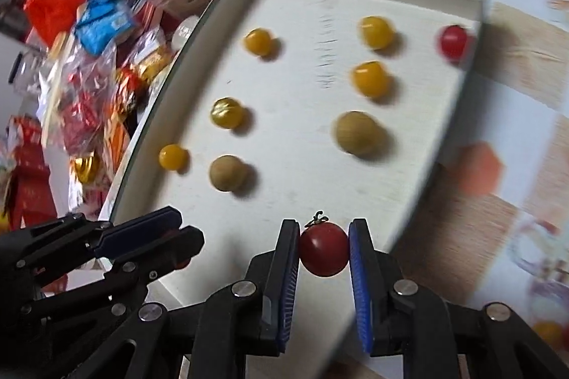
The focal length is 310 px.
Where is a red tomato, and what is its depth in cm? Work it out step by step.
Pixel: (322, 243)
Endpoints: (323, 221), (323, 276)
Span in pixels = 276 − 221 = 55 px
Actual span ≈ 2.1 cm
Distance = focal length × actual span / span in pixels = 310 × 2.1 / 55 = 11.8 cm
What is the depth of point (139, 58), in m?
0.51
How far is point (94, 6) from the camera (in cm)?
49.3
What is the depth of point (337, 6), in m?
0.22
